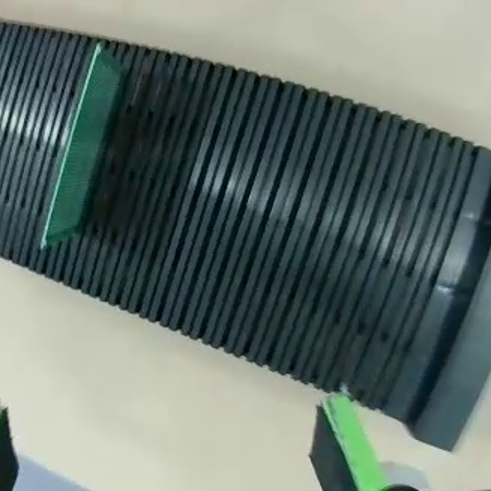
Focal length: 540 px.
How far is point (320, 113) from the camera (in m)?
0.32
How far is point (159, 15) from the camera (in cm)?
37.0
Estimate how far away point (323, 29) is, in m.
0.33
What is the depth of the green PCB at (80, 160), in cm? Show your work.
True size ≈ 12.4 cm
Endpoints: (59, 240), (110, 55)
Apparent size = √((110 - 59)² + (240 - 55)²) = 192 px
Distance = focal length × true size / apparent size = 540 × 12.4 / 192 = 34.9 cm
